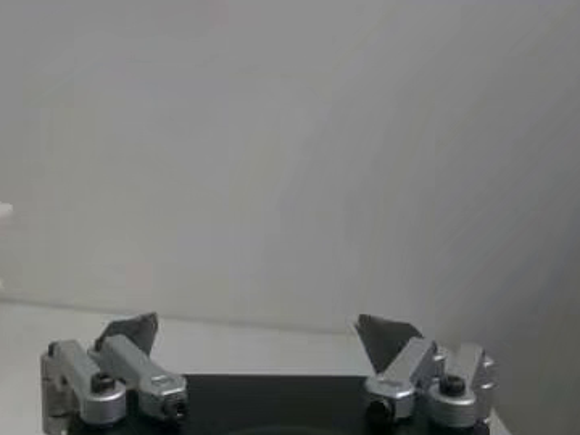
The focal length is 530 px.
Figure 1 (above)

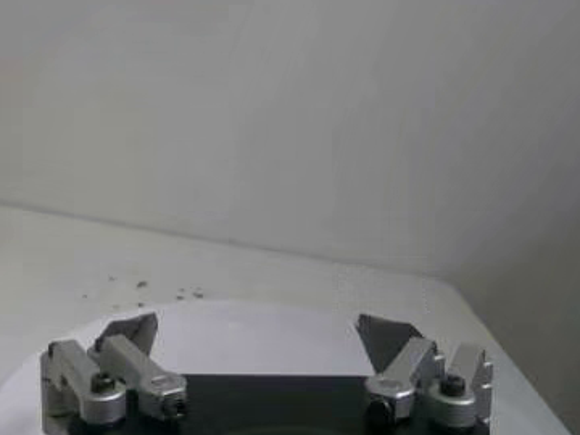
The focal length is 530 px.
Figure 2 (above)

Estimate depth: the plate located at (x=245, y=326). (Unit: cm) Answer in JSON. {"answer_cm": 42.2}
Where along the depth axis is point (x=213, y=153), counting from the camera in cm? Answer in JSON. {"answer_cm": 61.1}
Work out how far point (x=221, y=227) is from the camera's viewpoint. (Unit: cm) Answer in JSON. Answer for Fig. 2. {"answer_cm": 63.7}
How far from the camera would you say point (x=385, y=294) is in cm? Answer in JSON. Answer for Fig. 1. {"answer_cm": 68.0}
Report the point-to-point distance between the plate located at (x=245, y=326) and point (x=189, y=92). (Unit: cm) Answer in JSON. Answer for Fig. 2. {"answer_cm": 29.5}
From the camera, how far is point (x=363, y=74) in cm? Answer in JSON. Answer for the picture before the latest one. {"answer_cm": 61.7}
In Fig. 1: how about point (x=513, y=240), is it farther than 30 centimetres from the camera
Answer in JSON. {"answer": true}
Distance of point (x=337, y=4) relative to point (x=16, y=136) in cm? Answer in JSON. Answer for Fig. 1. {"answer_cm": 42.1}
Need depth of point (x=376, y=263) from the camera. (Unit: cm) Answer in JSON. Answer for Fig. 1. {"answer_cm": 67.1}
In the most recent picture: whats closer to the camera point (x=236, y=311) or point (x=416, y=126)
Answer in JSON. {"answer": "point (x=236, y=311)"}
